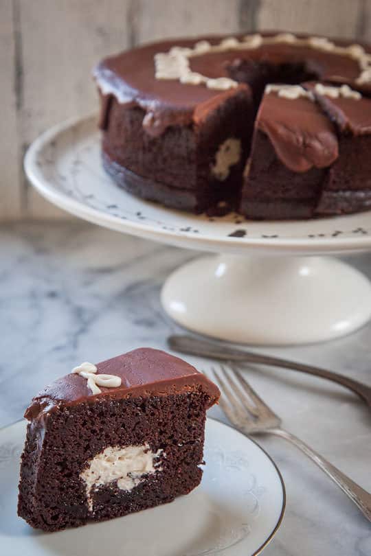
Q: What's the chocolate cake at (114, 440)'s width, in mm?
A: 73 mm.
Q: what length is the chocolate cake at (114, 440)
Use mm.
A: 105 mm.
